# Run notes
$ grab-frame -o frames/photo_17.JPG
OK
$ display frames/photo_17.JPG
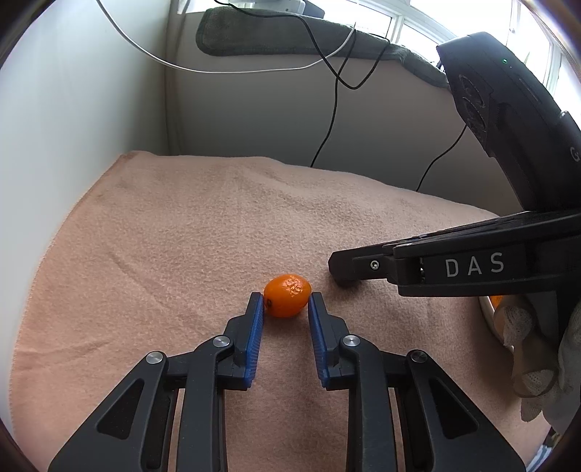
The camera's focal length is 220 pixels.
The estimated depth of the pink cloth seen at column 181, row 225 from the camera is 15.3 centimetres.
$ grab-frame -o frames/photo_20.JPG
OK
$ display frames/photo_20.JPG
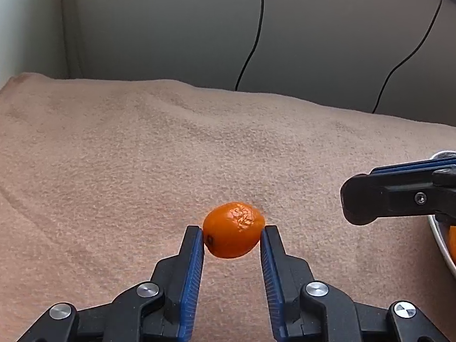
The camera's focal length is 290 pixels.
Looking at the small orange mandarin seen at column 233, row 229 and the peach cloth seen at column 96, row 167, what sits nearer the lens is the small orange mandarin.
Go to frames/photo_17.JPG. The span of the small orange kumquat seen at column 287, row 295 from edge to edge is 2.6 centimetres.
